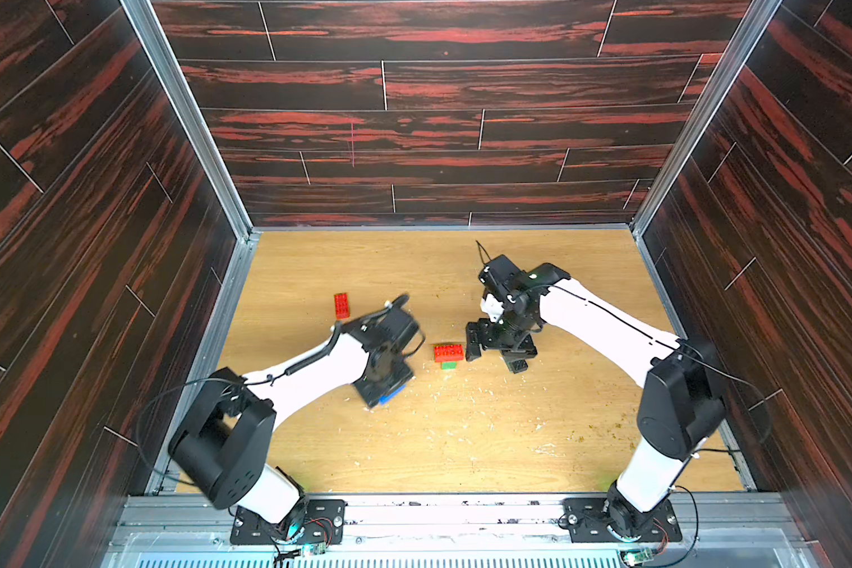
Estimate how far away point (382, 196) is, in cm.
115.4
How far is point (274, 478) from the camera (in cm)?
57.0
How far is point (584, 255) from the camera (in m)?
1.155
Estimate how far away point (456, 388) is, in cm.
92.3
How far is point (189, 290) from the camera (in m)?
0.985
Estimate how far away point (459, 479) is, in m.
0.806
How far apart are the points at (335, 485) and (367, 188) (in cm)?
72.3
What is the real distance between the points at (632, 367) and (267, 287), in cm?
89.2
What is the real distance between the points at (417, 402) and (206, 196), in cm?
76.6
